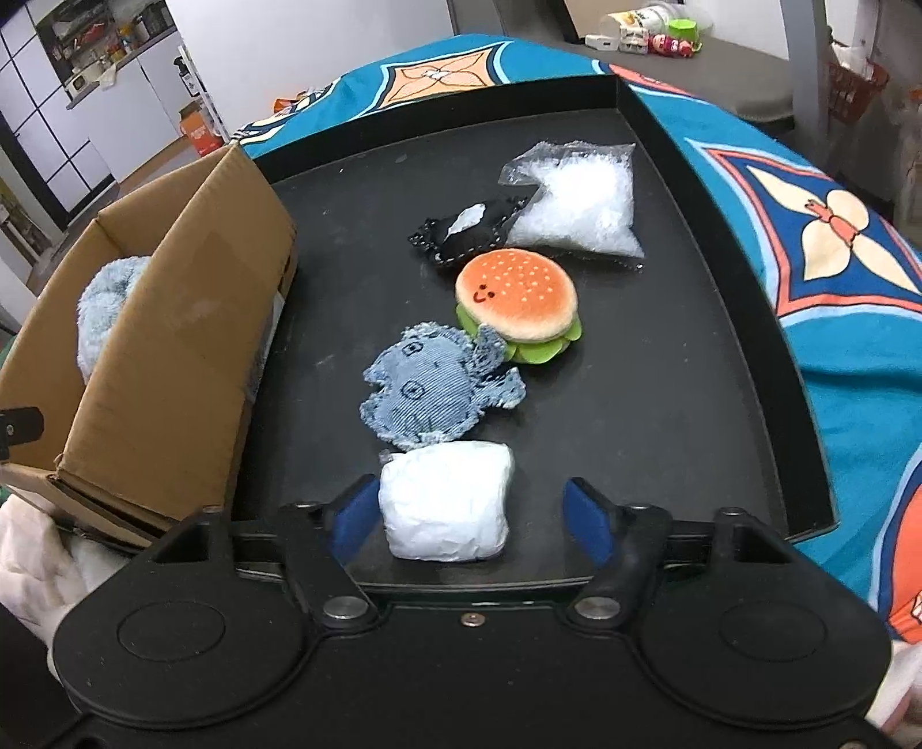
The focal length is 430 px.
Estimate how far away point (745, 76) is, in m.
0.397
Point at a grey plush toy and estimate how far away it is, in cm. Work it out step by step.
Location: (437, 378)
Edge pixels: (363, 421), (505, 344)
Size in the image = √((505 - 363)² + (421 - 344)²) = 162 px
Physical size ≈ 6.4 cm
Depth = focal length × physical size / size in the image = 430 × 6.4 / 162 = 17.0 cm
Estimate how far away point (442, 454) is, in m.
0.143
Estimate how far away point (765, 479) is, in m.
0.143
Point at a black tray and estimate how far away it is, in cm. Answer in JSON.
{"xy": [677, 404], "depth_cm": 16.7}
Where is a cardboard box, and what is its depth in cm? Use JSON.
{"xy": [139, 448], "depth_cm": 11.5}
